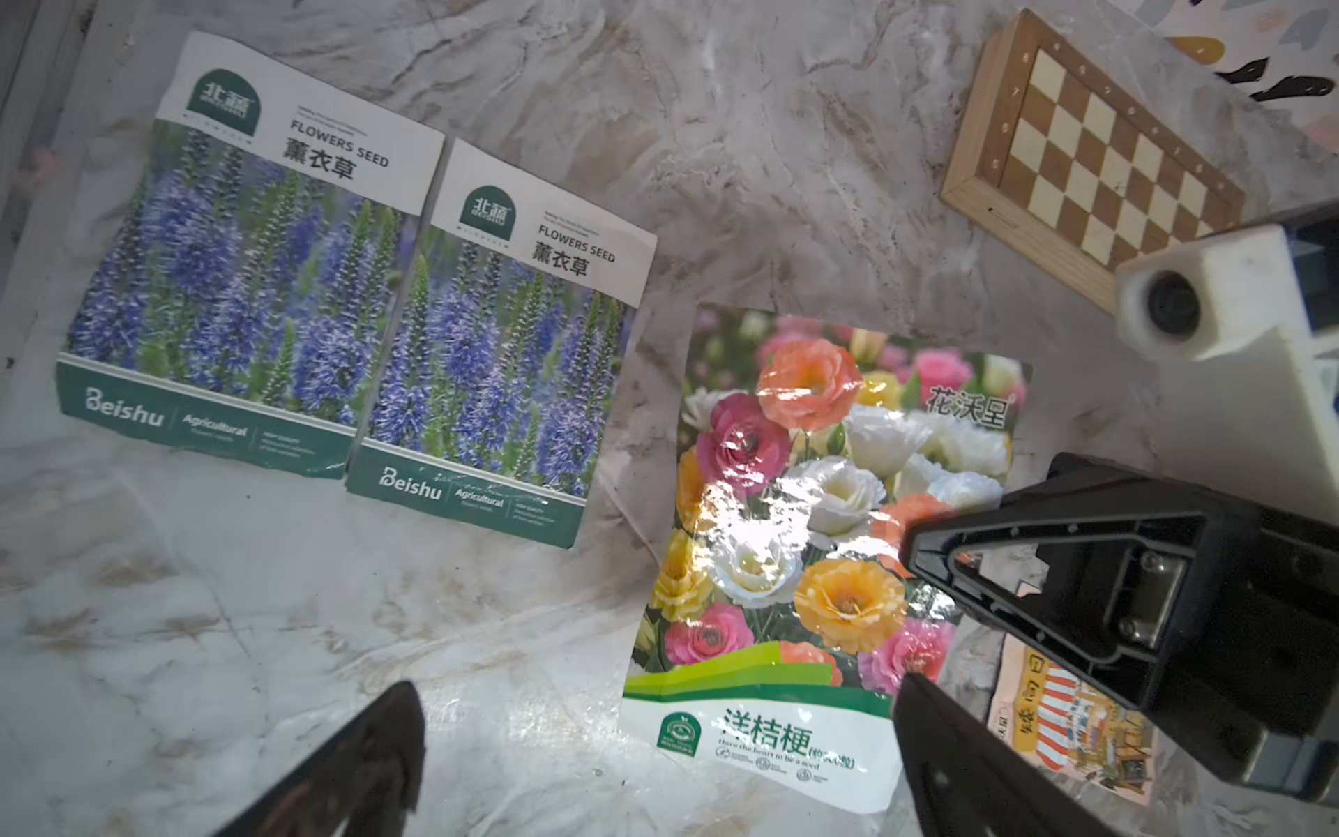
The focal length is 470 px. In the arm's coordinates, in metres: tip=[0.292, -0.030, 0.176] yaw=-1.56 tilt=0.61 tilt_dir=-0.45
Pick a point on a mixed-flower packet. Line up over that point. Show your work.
Mixed-flower packet: pixel (844, 431)
Spot straight below the gripper: (573, 558)
Error right in the picture ≈ 0.079 m
Error up in the picture ≈ 0.056 m
Picture right, in the arm's axes = (cos(yaw), sin(yaw)) = (cos(-1.56), sin(-1.56)) = (0.011, -1.000)
Picture up, in the arm's axes = (-sin(yaw), cos(yaw)) = (1.000, 0.011)
Move = error right · picture right + error up · picture up = 0.079 · (0.011, -1.000) + 0.056 · (1.000, 0.011) = (0.057, -0.078) m
Target = tip + move = (0.292, -0.030) + (0.057, -0.078) = (0.349, -0.108) m
Length of the move = √(0.057² + (-0.078)²) = 0.097 m
Already lined up (within 0.02 m)? 0.097 ≥ 0.02, so no
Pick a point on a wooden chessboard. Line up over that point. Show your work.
Wooden chessboard: pixel (1071, 172)
Spot straight below the gripper: (573, 558)
Error right in the picture ≈ 0.334 m
Error up in the picture ≈ 0.235 m
Picture right, in the arm's axes = (cos(yaw), sin(yaw)) = (cos(-1.56), sin(-1.56)) = (0.011, -1.000)
Picture up, in the arm's axes = (-sin(yaw), cos(yaw)) = (1.000, 0.011)
Move = error right · picture right + error up · picture up = 0.334 · (0.011, -1.000) + 0.235 · (1.000, 0.011) = (0.239, -0.331) m
Target = tip + move = (0.292, -0.030) + (0.239, -0.331) = (0.531, -0.361) m
Length of the move = √(0.239² + (-0.331)²) = 0.408 m
Already lined up (within 0.02 m)? 0.408 ≥ 0.02, so no
